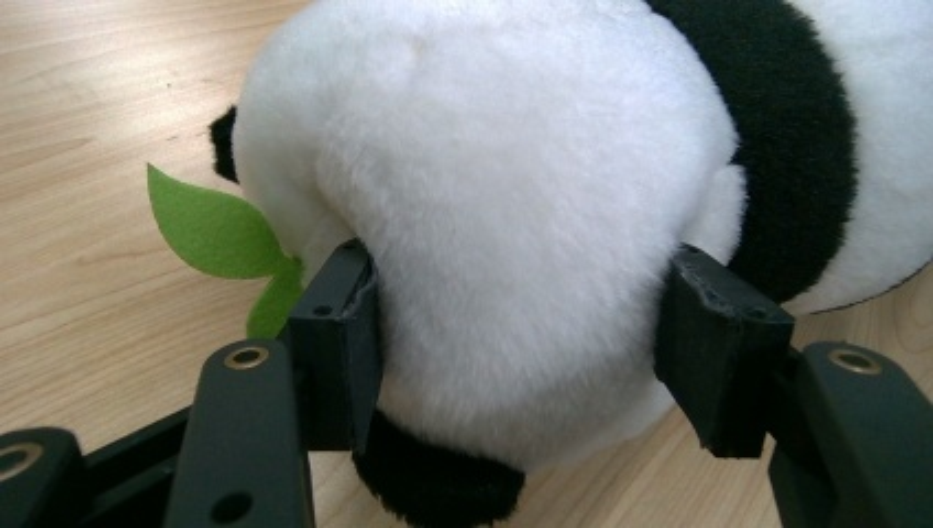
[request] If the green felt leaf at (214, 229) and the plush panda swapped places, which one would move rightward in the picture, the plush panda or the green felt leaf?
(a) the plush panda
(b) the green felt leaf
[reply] b
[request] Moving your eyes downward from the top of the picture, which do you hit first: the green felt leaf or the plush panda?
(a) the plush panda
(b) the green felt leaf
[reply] a
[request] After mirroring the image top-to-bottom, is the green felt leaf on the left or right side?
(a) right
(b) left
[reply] b
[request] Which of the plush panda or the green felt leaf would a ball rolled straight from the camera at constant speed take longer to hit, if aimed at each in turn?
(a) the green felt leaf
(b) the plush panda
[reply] a
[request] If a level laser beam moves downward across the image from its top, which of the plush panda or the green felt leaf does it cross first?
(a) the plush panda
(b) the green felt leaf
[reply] a
